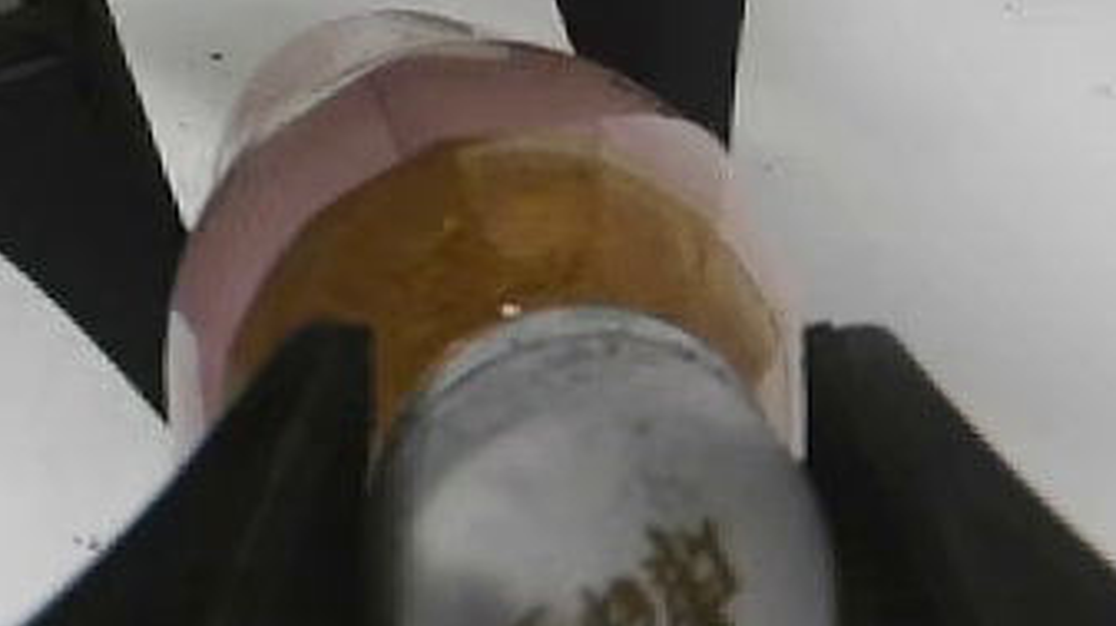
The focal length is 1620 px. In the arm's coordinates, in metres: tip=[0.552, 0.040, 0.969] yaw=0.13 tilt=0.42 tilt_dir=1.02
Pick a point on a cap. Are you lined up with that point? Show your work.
Cap: at (604, 617)
Where the gripper would land: (595, 459)
Error right in the picture ≈ -0.006 m
Error up in the picture ≈ -0.001 m
Picture right, in the arm's axes = (cos(yaw), sin(yaw)) = (cos(0.13), sin(0.13)) = (0.992, 0.130)
Picture up, in the arm's axes = (-sin(yaw), cos(yaw)) = (-0.130, 0.992)
Move = error right × picture right + error up × picture up = -0.006 × (0.992, 0.130) + (-0.001) × (-0.130, 0.992) = (-0.006, -0.002) m
Goal = tip + move = (0.552, 0.040) + (-0.006, -0.002) = (0.546, 0.038) m
Distance to move = √((-0.006)² + (-0.002)²) = 0.006 m
Lined up (within 0.02 m)? 0.006 < 0.02, so yes
